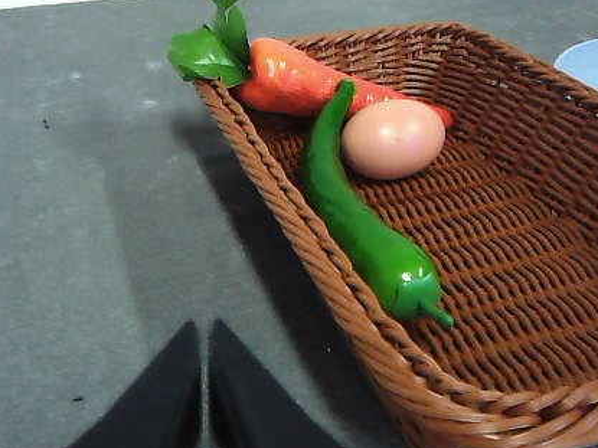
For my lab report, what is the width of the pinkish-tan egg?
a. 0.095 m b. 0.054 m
b
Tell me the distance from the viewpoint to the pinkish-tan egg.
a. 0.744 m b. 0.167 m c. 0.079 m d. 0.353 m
d
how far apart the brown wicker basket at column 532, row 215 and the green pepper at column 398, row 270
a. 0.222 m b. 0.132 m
b
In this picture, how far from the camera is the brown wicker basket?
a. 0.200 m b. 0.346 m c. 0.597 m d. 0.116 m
b
